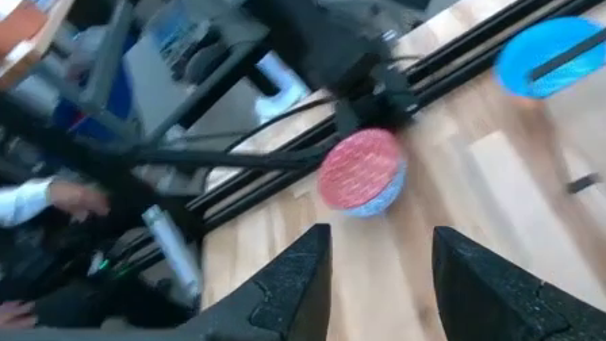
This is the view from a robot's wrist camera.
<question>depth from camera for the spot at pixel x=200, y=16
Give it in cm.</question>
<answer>roughly 116 cm</answer>
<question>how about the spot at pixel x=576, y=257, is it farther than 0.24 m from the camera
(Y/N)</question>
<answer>Y</answer>
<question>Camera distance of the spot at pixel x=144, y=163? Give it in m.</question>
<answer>roughly 0.66 m</answer>
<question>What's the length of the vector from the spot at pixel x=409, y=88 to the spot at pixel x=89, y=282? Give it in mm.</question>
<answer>roughly 694 mm</answer>
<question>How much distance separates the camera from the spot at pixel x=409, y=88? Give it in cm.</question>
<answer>roughly 65 cm</answer>
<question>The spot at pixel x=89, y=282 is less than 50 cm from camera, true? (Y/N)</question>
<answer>N</answer>
